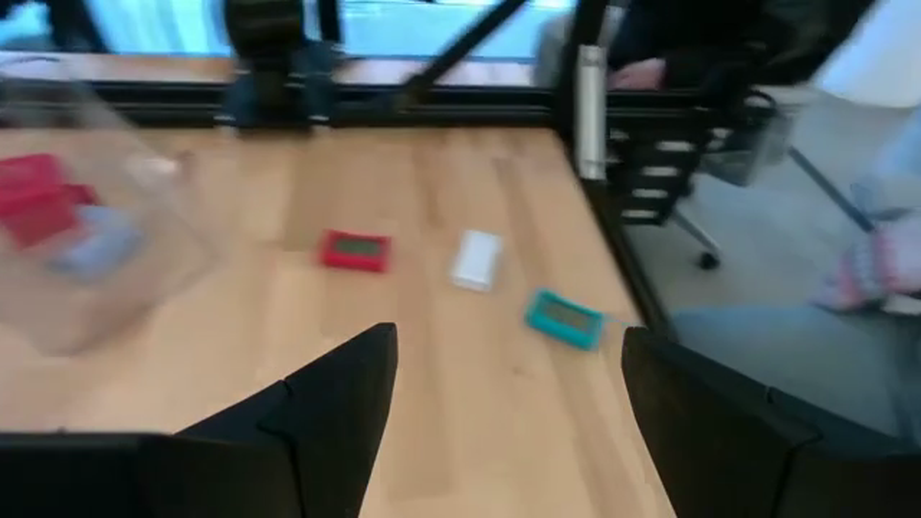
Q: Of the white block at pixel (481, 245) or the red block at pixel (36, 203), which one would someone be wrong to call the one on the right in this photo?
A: the red block
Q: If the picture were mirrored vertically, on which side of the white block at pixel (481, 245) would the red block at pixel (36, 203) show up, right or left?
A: left
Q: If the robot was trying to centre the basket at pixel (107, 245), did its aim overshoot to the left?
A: no
